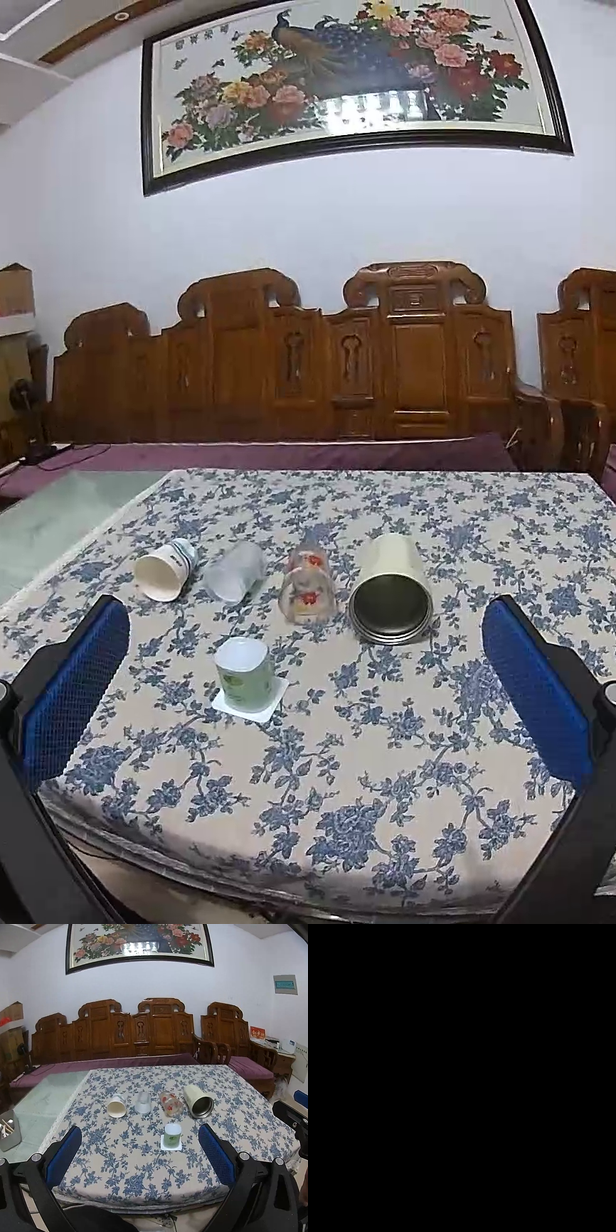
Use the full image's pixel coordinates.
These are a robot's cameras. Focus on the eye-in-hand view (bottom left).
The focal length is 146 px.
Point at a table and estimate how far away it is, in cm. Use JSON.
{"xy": [247, 1114], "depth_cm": 47.5}
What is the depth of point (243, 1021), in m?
1.387
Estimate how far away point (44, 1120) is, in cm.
51.4
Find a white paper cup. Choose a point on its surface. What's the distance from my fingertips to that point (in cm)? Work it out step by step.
Where the fingertips would meet: pixel (140, 1123), depth ≈ 13.1 cm
White paper cup: pixel (116, 1106), depth ≈ 51.7 cm
Ahead = object depth − fingertip depth = 51.7 − 13.1 = 38.6 cm
Right of the fingertips ≈ -8.6 cm
Down from the fingertips ≈ 4.0 cm
Straight-line distance = √(ahead² + right² + down²) = √(38.6² + (-8.6)² + 4.0²) = 39.7 cm
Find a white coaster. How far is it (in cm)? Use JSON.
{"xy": [166, 1148], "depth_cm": 39.3}
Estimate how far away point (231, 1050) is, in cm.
149.5
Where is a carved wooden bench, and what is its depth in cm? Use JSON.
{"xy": [131, 1035], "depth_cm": 153.4}
